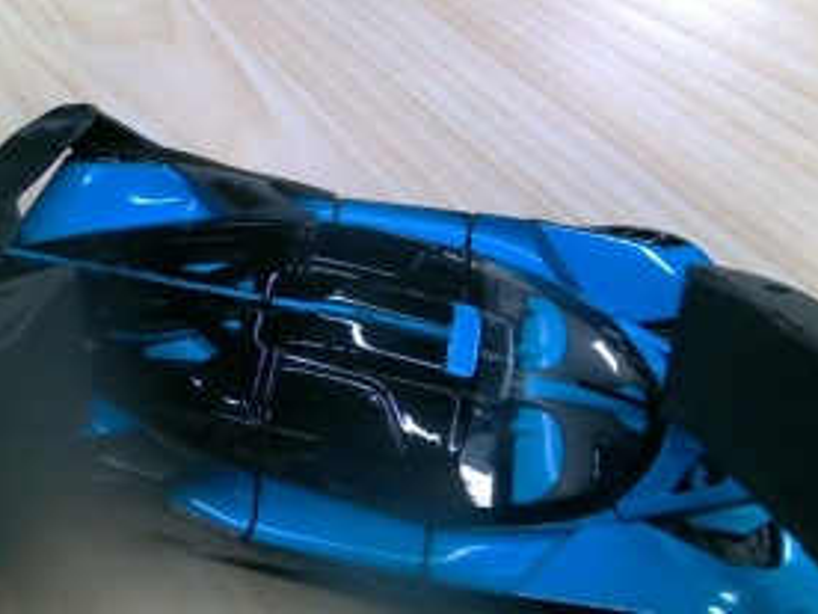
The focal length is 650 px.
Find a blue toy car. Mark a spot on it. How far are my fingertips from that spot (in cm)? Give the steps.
Where the fingertips would meet: at (366, 307), depth ≈ 11.2 cm
Blue toy car: at (401, 357), depth ≈ 8.9 cm
Forward = object depth - fingertip depth = 8.9 - 11.2 = -2.3 cm
Right of the fingertips ≈ 0.3 cm
Down from the fingertips ≈ 0.5 cm
Total distance = sqrt(forward^2 + right^2 + down^2) = sqrt((-2.3)^2 + 0.3^2 + 0.5^2) = 2.4 cm
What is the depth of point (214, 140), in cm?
16.2
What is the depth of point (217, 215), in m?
0.11
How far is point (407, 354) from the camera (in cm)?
8.9
